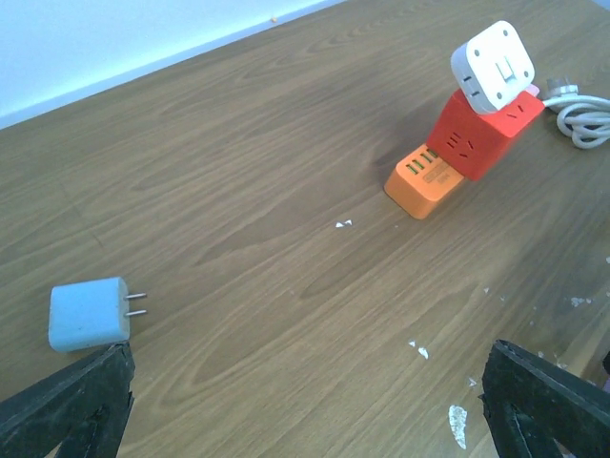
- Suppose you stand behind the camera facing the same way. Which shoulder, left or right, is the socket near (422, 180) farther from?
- Left.
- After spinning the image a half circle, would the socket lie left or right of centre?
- Left.
